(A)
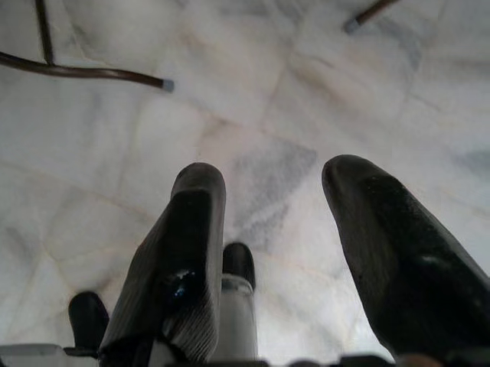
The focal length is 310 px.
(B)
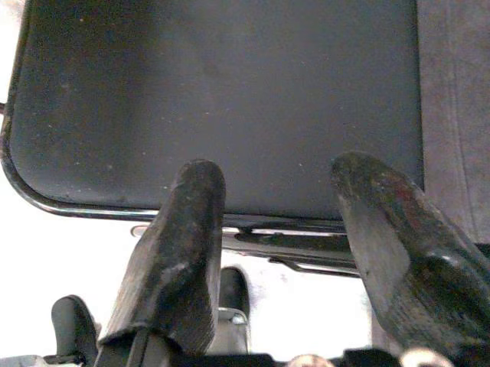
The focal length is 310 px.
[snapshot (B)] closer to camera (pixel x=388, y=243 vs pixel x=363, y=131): pixel x=388, y=243
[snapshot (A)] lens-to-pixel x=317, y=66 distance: 70.2 cm
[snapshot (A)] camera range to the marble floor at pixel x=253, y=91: 69.5 cm
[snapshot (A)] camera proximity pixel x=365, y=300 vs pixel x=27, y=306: pixel x=365, y=300
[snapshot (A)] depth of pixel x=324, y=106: 68.8 cm
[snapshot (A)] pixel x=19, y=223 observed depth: 66.1 cm
